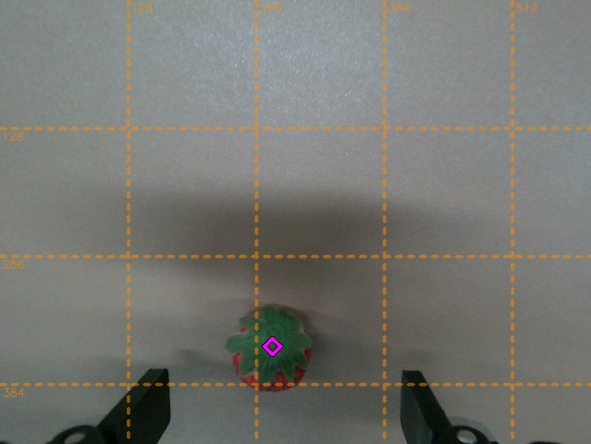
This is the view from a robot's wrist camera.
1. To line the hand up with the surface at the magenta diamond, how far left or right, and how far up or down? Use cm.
0.4 centimeters left, 2.2 centimeters up
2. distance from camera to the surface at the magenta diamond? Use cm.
14.3 centimeters
